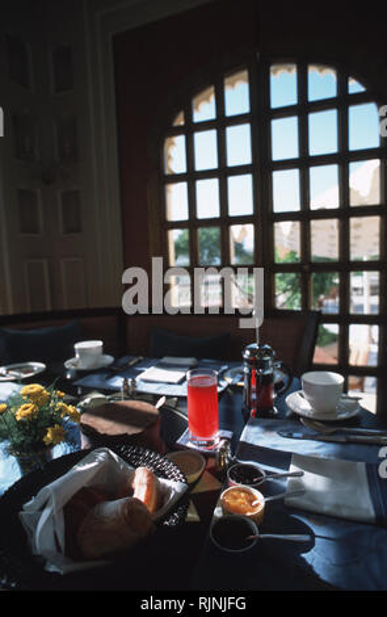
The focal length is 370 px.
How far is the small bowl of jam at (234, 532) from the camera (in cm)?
43.2
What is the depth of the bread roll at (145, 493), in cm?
44.7
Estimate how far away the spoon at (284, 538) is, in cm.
42.3
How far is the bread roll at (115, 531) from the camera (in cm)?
38.5
